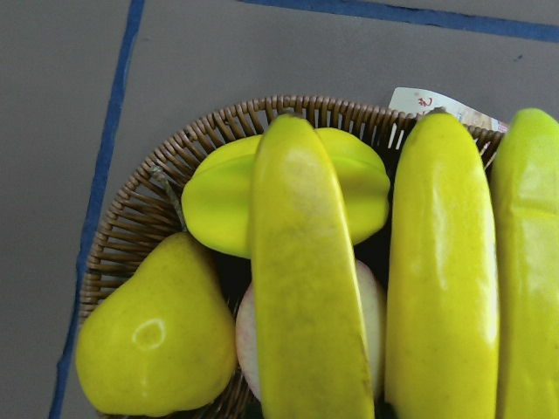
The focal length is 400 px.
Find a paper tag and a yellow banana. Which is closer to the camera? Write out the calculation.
Paper tag: at (410, 100), depth ≈ 24.0 cm
Yellow banana: at (443, 291), depth ≈ 14.2 cm
Comparison: 14.2 < 24.0
Closer to the camera: yellow banana
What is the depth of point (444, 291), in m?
0.142
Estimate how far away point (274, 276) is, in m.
0.130
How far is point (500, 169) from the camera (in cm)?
16.7
